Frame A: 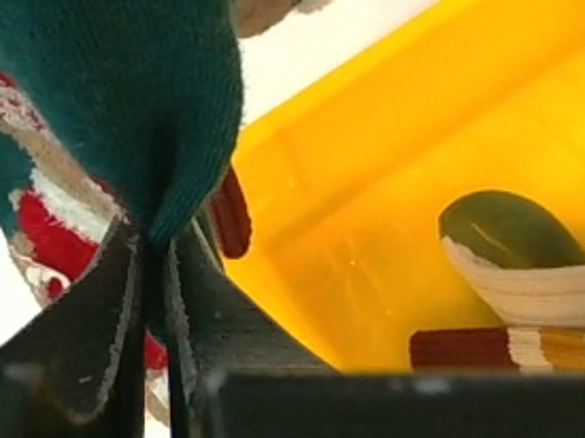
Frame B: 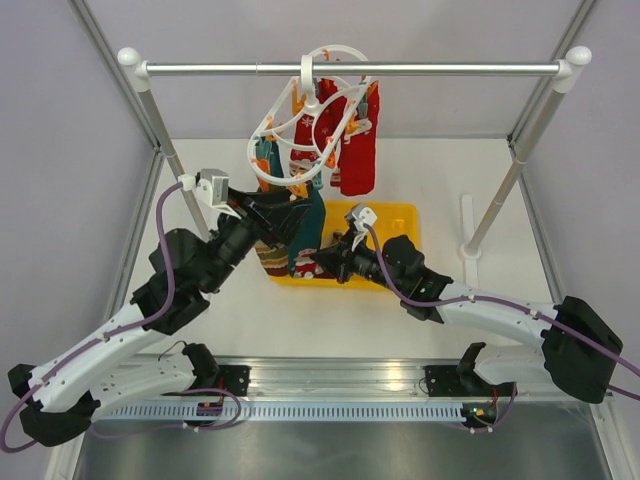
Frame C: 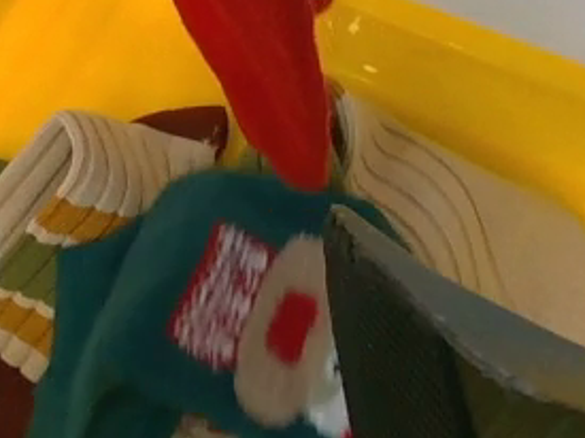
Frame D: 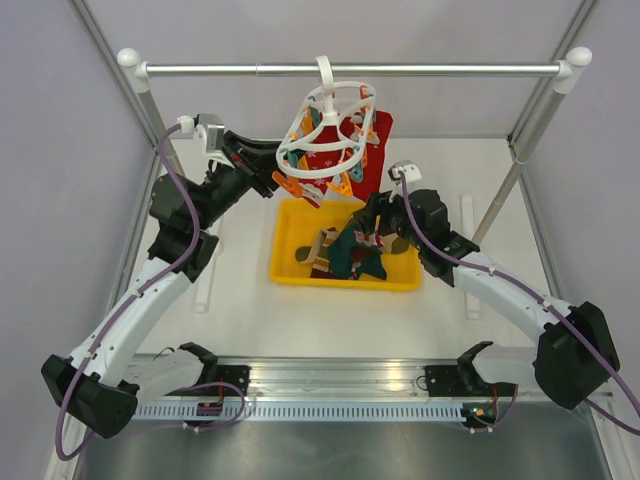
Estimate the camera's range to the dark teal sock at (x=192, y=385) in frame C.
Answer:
277 mm
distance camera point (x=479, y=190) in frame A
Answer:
368 mm
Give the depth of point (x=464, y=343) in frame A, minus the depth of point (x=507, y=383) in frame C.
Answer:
233 mm
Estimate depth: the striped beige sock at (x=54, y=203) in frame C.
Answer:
296 mm
